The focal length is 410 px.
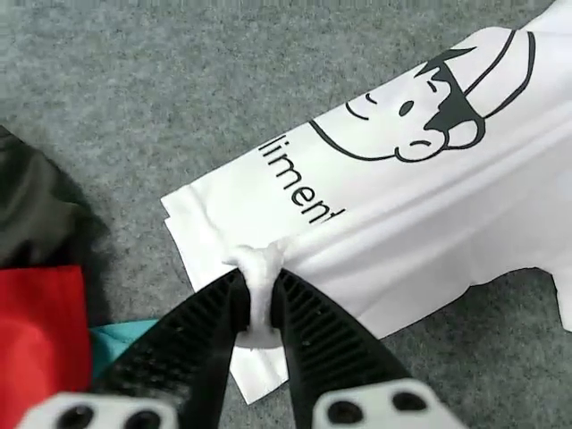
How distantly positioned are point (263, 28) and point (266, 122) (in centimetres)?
6.9

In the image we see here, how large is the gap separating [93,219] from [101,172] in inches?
1.23

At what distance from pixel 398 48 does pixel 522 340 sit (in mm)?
189

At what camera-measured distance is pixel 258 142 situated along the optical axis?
0.262m

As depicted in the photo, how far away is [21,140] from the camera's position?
0.877 ft

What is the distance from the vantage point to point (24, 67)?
28.8cm

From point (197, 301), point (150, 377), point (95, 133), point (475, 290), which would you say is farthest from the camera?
point (95, 133)

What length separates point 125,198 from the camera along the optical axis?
26.1cm

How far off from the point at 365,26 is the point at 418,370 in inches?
8.55

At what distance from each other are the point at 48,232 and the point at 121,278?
4.8 cm

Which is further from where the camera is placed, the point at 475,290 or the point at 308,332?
the point at 475,290

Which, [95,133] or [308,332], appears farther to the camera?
[95,133]

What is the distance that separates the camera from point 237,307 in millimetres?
119

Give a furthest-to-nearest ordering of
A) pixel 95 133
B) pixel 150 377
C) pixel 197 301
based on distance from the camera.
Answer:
pixel 95 133
pixel 197 301
pixel 150 377

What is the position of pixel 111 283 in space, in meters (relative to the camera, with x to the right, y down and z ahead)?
(-0.099, 0.045, 0.245)

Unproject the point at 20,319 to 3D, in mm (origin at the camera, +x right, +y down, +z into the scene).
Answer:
(-119, 51, 190)

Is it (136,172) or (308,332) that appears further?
(136,172)

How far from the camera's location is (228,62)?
27.6 cm

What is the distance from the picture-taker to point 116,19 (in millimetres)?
290

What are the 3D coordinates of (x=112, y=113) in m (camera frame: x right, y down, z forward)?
(-0.110, -0.064, 0.275)

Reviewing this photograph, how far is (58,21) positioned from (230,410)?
0.941ft

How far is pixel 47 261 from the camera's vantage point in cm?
23.0

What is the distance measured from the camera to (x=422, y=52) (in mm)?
267
